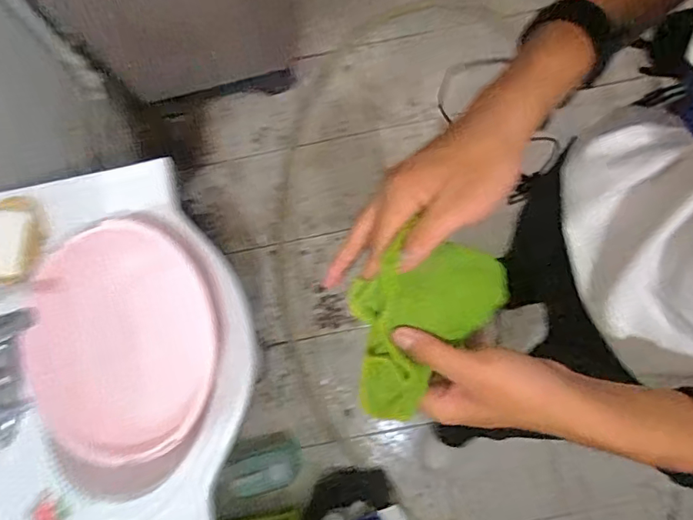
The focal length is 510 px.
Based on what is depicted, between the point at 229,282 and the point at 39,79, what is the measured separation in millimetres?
912

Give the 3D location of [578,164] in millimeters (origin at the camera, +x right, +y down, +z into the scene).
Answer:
(209, -86, 464)

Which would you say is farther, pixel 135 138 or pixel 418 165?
pixel 135 138

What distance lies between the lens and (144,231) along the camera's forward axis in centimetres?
75.5

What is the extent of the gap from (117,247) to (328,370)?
0.85m

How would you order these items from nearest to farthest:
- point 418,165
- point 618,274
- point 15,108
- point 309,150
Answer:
point 418,165
point 618,274
point 15,108
point 309,150

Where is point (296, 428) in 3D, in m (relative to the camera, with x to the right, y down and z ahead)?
(-0.140, 0.470, 1.440)

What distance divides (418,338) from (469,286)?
5.2cm

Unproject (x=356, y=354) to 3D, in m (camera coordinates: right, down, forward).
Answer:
(0.029, 0.277, 1.511)

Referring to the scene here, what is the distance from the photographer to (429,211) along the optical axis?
330 mm

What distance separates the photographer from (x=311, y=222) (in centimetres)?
160.0

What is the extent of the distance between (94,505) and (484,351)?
668mm

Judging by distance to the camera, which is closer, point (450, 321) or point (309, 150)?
point (450, 321)

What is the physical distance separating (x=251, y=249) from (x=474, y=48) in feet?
3.25

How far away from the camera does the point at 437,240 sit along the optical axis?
1.073 ft

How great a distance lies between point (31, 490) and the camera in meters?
0.76

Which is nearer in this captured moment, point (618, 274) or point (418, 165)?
point (418, 165)

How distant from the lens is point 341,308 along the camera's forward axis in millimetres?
1534

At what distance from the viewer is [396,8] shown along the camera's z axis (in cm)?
173.9

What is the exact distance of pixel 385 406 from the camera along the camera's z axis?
1.215 feet

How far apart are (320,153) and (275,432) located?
0.85 metres

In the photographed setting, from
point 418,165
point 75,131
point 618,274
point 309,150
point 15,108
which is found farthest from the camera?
point 309,150

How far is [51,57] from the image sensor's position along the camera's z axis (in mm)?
1286
